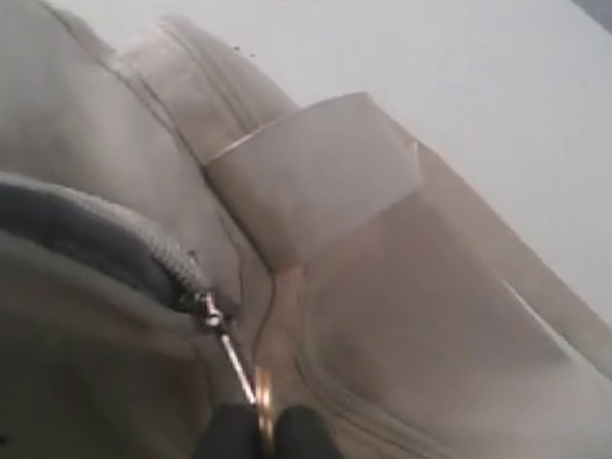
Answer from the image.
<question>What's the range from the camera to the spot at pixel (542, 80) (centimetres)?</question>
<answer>Close to 51.0 centimetres.</answer>
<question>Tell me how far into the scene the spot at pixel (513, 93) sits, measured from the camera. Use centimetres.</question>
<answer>Estimated at 50.2 centimetres.</answer>
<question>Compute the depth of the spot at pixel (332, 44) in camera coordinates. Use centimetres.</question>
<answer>52.0 centimetres from the camera.</answer>
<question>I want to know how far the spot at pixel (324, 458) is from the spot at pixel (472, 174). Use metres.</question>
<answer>Approximately 0.379 metres.</answer>
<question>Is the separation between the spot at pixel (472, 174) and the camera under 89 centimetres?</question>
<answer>yes</answer>
